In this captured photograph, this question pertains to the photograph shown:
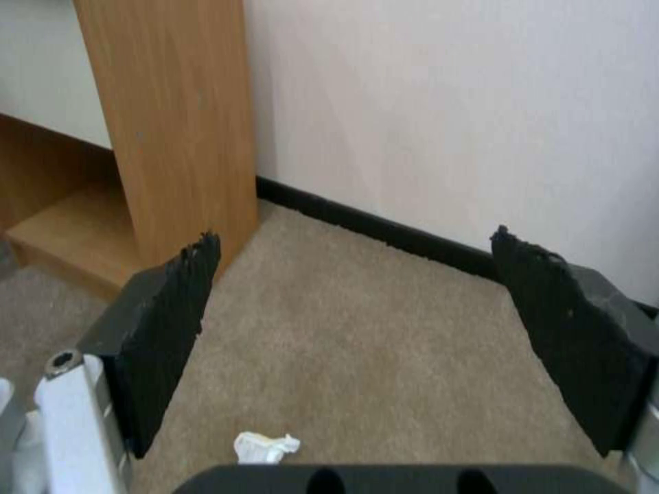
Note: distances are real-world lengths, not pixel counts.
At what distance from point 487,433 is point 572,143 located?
0.391 metres

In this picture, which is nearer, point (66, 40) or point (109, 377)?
point (109, 377)

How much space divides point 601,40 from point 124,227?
86.8cm

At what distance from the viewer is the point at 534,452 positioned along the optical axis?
0.491m

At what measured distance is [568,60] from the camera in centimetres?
51.4

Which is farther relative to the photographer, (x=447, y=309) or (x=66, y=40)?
(x=447, y=309)

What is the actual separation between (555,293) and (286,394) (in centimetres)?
49.3

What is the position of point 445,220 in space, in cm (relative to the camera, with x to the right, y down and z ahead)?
(25.2, -4.3, 71.7)

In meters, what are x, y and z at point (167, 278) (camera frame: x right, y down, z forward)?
(-0.045, 0.007, 0.092)

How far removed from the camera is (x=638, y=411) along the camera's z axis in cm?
7.3

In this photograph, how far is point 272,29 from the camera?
0.692 m

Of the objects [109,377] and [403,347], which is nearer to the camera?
[109,377]

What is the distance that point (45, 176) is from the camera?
27.42 inches

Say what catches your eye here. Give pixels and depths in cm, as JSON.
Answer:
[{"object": "tissue", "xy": [268, 447], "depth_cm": 47.0}]

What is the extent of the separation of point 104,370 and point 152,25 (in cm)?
48.1

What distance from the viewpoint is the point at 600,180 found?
1.850 ft

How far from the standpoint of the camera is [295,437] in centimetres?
49.3

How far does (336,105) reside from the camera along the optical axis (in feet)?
2.328
